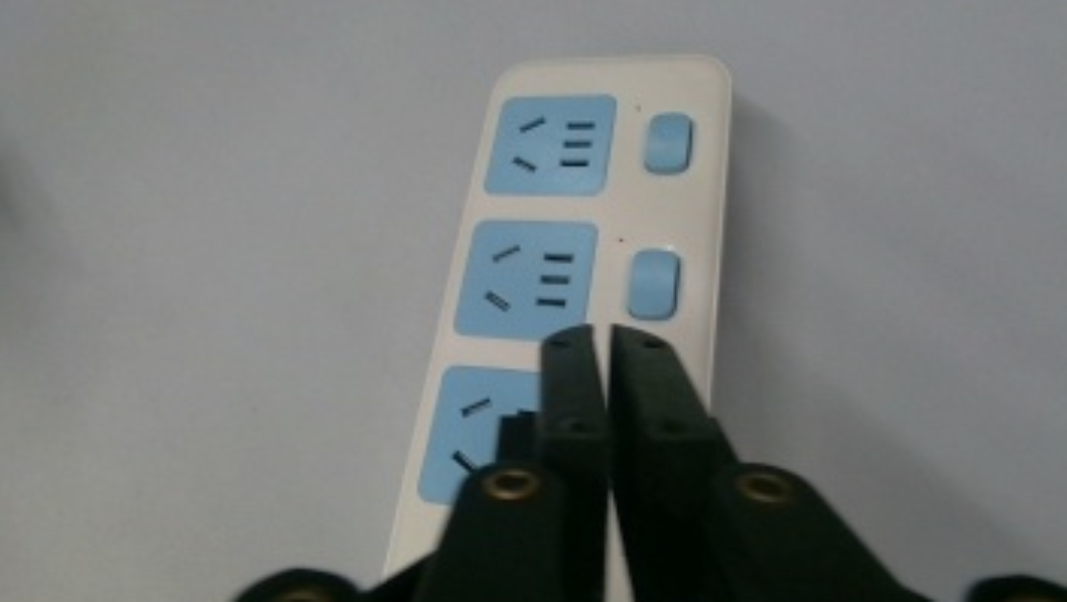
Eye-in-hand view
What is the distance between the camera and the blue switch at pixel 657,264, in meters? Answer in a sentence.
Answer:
The range from the camera to the blue switch at pixel 657,264 is 0.163 meters.
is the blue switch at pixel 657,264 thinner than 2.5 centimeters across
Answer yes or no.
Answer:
Yes.
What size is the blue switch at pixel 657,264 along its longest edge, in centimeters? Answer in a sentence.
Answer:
In real life, the blue switch at pixel 657,264 is about 1.8 centimeters long.
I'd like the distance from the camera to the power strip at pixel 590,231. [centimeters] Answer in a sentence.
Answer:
The z-distance from the camera to the power strip at pixel 590,231 is 17.2 centimeters.
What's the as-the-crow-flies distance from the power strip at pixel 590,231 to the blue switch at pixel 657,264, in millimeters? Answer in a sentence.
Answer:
The distance separating the power strip at pixel 590,231 and the blue switch at pixel 657,264 is roughly 20 millimeters.
